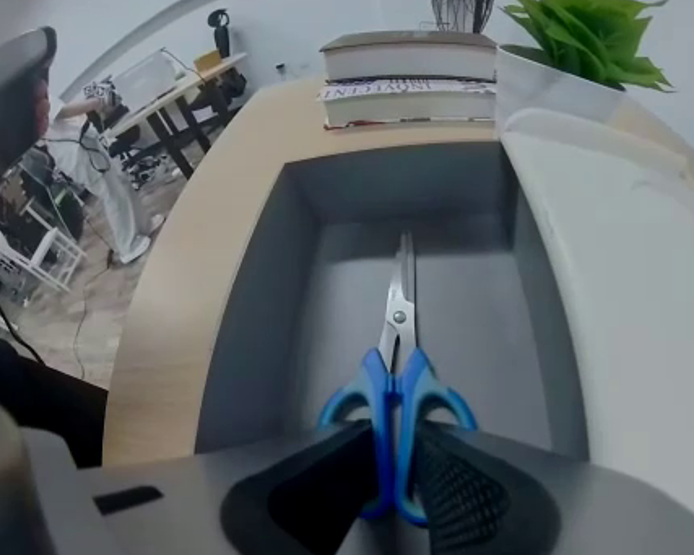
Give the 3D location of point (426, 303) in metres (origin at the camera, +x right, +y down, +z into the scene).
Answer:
(0.044, 0.014, 0.130)

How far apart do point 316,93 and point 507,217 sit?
1.335ft

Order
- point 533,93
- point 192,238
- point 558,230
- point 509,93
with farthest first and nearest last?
1. point 192,238
2. point 509,93
3. point 533,93
4. point 558,230

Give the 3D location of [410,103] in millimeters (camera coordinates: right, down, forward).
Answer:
(64, -201, 247)

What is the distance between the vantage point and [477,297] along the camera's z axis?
4.87 inches

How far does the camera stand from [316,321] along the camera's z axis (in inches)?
5.59

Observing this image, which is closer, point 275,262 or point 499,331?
point 499,331

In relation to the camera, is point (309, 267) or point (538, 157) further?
point (309, 267)

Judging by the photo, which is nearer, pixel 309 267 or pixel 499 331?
pixel 499 331

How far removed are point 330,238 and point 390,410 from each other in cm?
11.7

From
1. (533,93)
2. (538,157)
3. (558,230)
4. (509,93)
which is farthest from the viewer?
(509,93)

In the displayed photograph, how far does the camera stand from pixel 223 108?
139.5 cm

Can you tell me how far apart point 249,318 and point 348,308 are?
54 mm

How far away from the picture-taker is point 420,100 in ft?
0.80

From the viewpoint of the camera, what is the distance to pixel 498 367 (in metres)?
0.10

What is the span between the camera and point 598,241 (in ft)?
0.20

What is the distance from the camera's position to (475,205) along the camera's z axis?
0.489ft

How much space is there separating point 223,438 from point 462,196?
18.9cm

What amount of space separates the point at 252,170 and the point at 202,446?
26.1 centimetres

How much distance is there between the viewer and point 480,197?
14.4 cm

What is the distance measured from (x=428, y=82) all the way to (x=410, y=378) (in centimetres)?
33.1

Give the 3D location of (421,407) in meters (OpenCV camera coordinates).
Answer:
(0.034, 0.061, 0.101)

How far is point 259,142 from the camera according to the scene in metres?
0.30
